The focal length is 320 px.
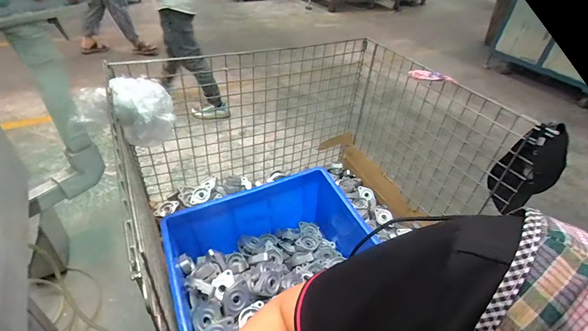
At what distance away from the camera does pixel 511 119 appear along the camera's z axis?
940 mm

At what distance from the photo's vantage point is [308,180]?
109.8 cm

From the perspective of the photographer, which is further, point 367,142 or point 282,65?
point 367,142

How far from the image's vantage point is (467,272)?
181mm

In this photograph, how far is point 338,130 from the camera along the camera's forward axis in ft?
5.27

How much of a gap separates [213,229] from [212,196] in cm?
26.9

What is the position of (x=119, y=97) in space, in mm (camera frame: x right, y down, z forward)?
(-419, -163, 766)

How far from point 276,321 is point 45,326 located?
32.35 inches

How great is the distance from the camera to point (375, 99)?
1402 mm

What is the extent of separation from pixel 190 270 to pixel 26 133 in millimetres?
1805

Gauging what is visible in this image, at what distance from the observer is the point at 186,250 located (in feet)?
3.54

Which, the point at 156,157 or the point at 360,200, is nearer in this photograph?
the point at 156,157

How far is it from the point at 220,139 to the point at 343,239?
0.61m

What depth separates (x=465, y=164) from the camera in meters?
1.11

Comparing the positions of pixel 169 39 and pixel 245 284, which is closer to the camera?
pixel 245 284

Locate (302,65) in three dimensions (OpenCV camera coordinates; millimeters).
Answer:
(30, -378, 1204)

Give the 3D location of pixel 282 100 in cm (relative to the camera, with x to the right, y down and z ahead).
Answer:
(-4.8, -26.5, 129.5)

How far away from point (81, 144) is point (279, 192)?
1.920 feet

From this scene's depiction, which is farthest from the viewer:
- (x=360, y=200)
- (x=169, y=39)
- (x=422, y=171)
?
(x=169, y=39)

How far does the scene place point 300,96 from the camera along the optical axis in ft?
4.38

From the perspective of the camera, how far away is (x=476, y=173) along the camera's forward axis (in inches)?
43.19

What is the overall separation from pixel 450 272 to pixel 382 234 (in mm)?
1206

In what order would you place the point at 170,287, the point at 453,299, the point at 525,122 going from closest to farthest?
the point at 453,299
the point at 170,287
the point at 525,122
